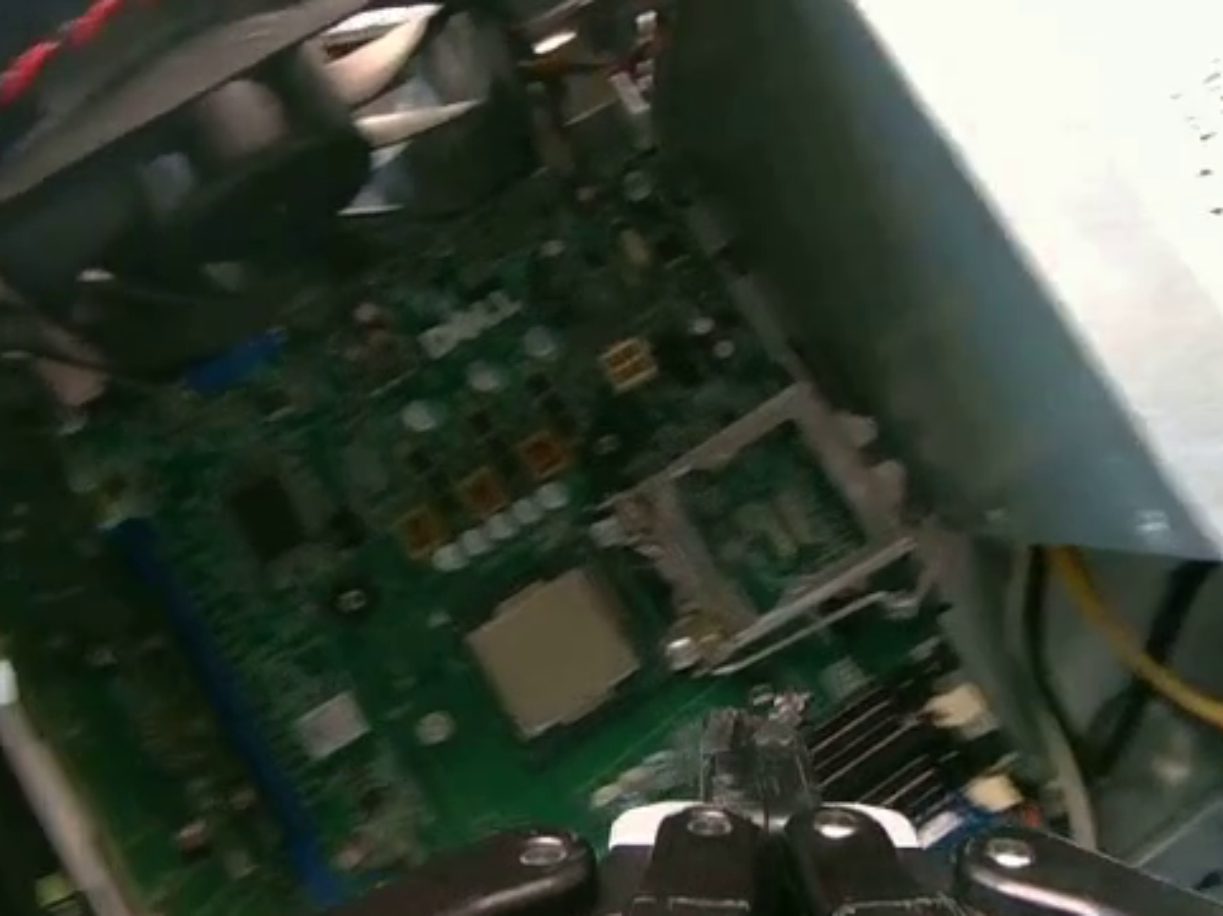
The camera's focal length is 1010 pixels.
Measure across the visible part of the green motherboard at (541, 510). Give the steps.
Physical size ≈ 17.4 cm
Edge pixels: (21, 682), (831, 415)
Size in the image = √((831 − 21)² + (682 − 415)²) = 853 px
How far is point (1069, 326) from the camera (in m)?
0.13
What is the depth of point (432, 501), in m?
0.26
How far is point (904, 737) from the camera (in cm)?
25.1
